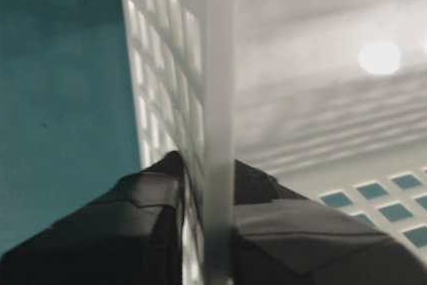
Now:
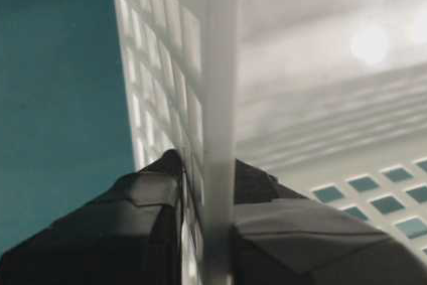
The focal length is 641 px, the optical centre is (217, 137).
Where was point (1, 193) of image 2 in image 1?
[20, 228]
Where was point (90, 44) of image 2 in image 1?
[120, 67]
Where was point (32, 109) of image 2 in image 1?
[56, 137]
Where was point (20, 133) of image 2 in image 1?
[42, 163]
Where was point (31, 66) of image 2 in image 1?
[56, 92]
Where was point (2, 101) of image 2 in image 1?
[23, 129]
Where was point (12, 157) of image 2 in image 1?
[33, 189]
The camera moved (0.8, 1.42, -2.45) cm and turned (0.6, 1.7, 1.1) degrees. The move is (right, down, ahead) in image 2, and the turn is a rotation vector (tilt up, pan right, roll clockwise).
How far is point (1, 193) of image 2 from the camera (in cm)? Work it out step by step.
In image 1: (20, 228)
Lens distortion: small
With the camera's turn undone = (20, 228) rotated by (-0.6, -1.7, -1.1) degrees = (1, 240)
Disparity in y = 240 - 193 = 47 px
Pixels from centre = 240 - 137 = 103 px
Depth = (focal length * move down - pixels from centre * move ahead) / disparity = (641 * 1.42 - 103 * (-2.45)) / 47 = (910.22 - (-252.35)) / 47 = 1162.57 / 47 = 24.7 cm
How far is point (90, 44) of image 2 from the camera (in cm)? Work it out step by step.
In image 1: (120, 67)
Lens distortion: small
With the camera's turn undone = (120, 67) rotated by (-0.6, -1.7, -1.1) degrees = (99, 76)
Disparity in y = 76 - 44 = 32 px
Pixels from centre = 76 - 137 = -61 px
Depth = (focal length * move down - pixels from centre * move ahead) / disparity = (641 * 1.42 - (-61) * (-2.45)) / 32 = (910.22 - 149.45) / 32 = 760.77 / 32 = 23.8 cm
